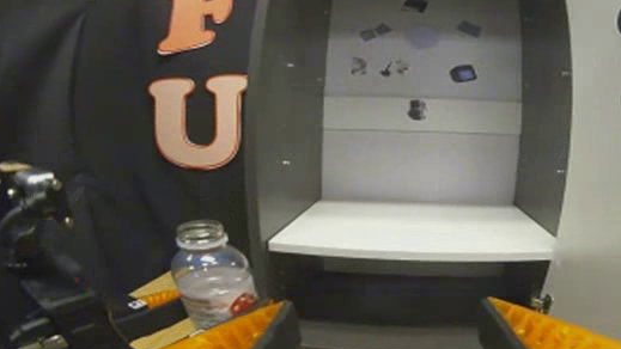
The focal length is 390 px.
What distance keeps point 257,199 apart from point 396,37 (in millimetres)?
388

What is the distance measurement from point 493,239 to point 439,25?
39.7 centimetres

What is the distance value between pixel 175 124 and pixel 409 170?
0.630m

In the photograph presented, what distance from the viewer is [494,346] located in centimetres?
11.2

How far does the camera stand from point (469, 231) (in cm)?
41.1

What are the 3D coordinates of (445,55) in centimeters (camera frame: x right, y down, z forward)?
(20.9, -21.6, 55.1)

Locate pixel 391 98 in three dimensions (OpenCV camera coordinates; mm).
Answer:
(127, -137, 584)

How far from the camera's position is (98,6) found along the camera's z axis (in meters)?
0.932

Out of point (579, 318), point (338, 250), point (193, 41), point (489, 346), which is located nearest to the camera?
point (489, 346)

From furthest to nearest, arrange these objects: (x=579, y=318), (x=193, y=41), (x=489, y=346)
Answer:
(x=193, y=41), (x=579, y=318), (x=489, y=346)

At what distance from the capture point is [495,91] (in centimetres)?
53.8

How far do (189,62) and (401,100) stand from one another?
1.942ft

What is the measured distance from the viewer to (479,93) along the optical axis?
0.546m

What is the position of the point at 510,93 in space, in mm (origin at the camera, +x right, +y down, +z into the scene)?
(313, -147, 533)

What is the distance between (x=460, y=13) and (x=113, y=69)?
914 mm

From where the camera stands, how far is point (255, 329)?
13.0 centimetres

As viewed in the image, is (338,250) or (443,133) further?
(443,133)

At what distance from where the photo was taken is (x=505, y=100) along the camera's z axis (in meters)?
0.536

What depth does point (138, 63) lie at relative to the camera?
94.4 centimetres

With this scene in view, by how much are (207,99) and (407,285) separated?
0.660 m

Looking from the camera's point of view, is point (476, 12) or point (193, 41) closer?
point (476, 12)

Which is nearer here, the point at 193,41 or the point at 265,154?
the point at 265,154

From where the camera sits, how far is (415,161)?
0.589 m
